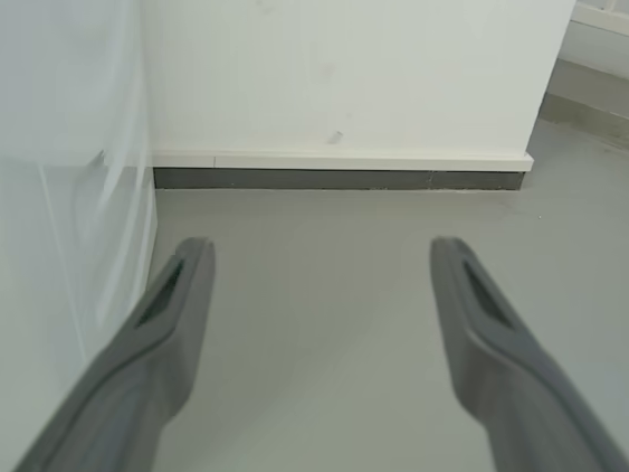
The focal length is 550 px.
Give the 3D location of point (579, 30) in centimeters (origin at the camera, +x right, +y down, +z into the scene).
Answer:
(72.6, -56.3, 149.2)

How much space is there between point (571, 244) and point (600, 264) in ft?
0.20

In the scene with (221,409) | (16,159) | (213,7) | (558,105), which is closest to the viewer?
(16,159)

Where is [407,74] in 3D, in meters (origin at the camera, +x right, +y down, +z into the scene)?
(0.156, -0.273, 0.924)

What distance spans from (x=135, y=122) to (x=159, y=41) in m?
0.21

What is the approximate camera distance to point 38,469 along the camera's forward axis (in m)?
0.07

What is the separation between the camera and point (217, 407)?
652mm

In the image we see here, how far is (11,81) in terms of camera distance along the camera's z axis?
29.5 centimetres

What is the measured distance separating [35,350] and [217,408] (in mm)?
321

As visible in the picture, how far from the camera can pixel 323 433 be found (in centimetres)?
63.5

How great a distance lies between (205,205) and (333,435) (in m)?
0.49

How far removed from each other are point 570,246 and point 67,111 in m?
0.84

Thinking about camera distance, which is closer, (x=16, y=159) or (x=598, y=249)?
(x=16, y=159)

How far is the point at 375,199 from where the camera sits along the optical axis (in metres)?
1.03

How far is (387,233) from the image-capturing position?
944mm

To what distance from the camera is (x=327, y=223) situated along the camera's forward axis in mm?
959

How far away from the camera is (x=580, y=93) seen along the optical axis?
140.0cm

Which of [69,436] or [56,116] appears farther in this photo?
[56,116]

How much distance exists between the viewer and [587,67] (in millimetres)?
1551

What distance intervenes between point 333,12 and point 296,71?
11.0 cm

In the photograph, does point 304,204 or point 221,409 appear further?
point 304,204

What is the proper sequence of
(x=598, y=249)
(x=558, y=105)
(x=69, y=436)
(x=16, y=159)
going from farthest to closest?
(x=558, y=105) > (x=598, y=249) > (x=16, y=159) > (x=69, y=436)

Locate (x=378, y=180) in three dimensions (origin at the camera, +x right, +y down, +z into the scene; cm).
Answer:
(11.9, -10.5, 103.5)
